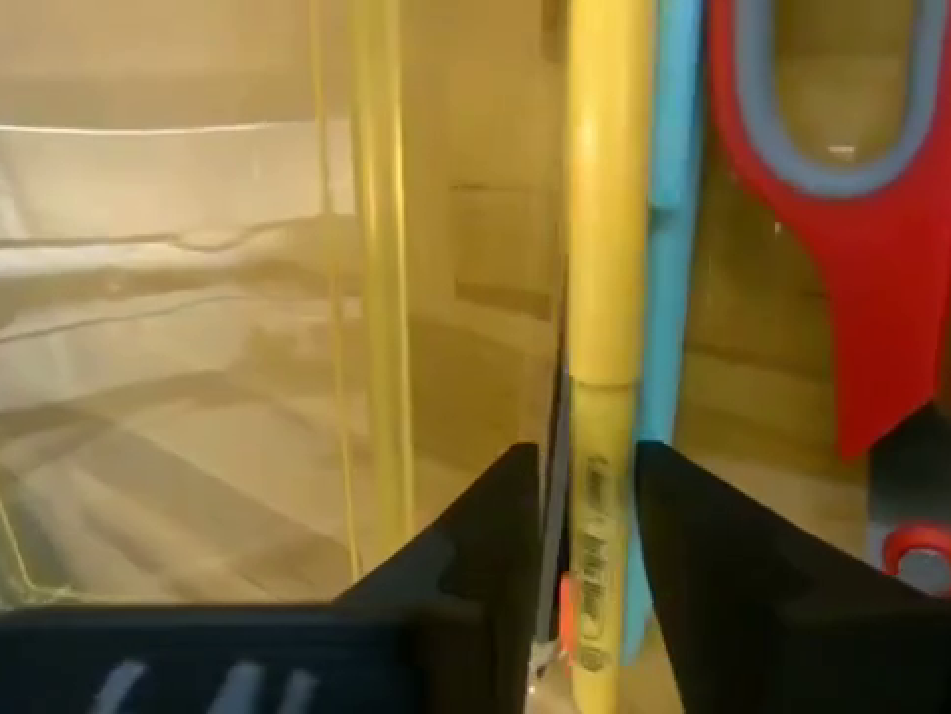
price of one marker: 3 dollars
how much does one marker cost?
one marker costs 3 dollars.
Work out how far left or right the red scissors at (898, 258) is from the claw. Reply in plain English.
That's 0.036 meters to the right.
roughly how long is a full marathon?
about 42 kilometres
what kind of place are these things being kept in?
they're in a clear, yellowish plastic container with compartments.
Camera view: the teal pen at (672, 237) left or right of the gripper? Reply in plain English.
From what I can see, right.
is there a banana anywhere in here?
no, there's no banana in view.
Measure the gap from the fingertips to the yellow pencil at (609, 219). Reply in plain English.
Around 0.042 meters to the yellow pencil at (609, 219).
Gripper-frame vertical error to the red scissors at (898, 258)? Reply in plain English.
About 0.039 meters up.
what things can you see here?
a yellow marker, a blue pen, red and grey scissors, a clear container, black gripper fingers
